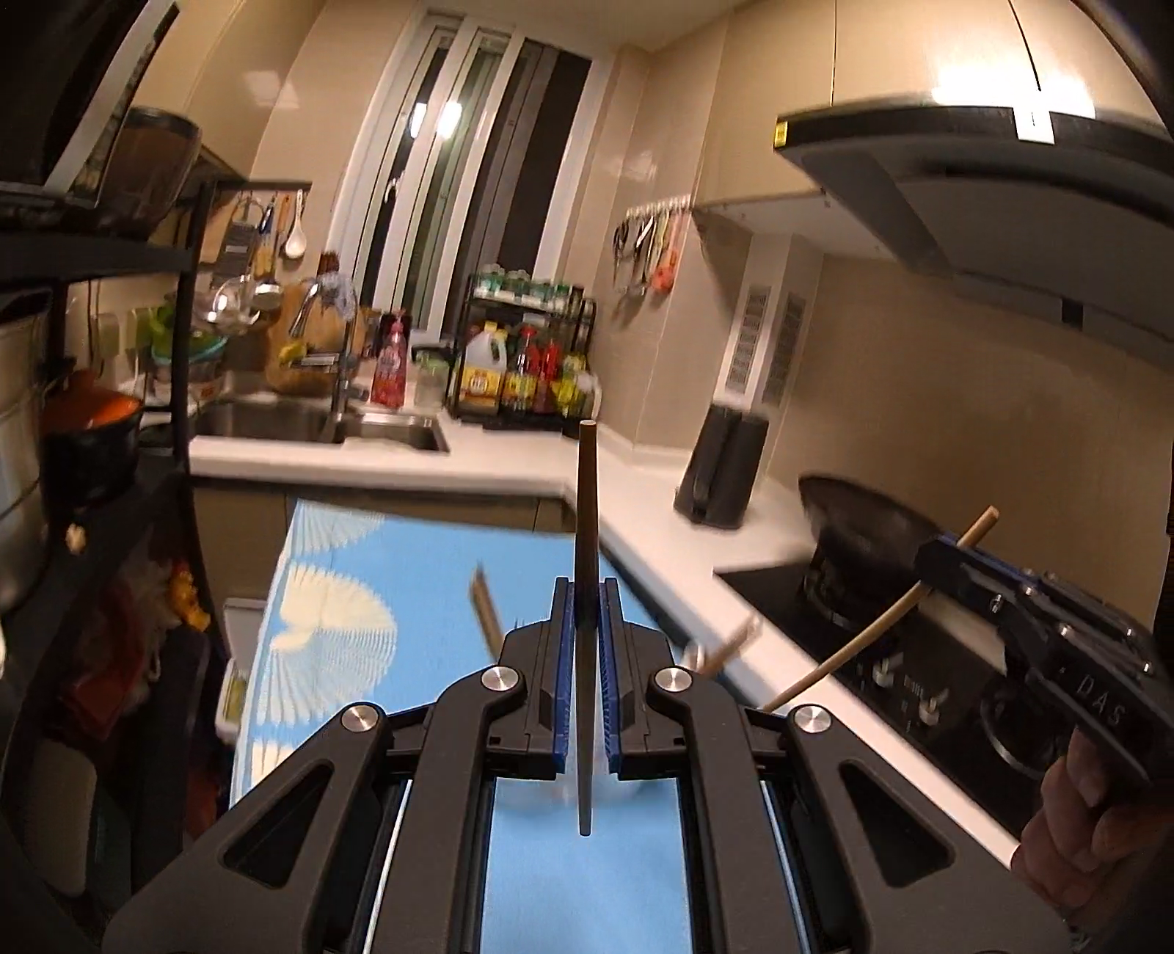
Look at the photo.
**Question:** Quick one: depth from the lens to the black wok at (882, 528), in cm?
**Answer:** Close to 72.6 cm.

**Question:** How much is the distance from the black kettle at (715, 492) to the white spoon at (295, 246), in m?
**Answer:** Estimated: 1.298 m.

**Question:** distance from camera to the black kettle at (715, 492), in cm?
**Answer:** It's roughly 86.2 cm from the lens.

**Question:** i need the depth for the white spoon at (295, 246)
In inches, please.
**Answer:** 38.3 in or so.

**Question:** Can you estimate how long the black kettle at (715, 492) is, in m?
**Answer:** around 0.234 m

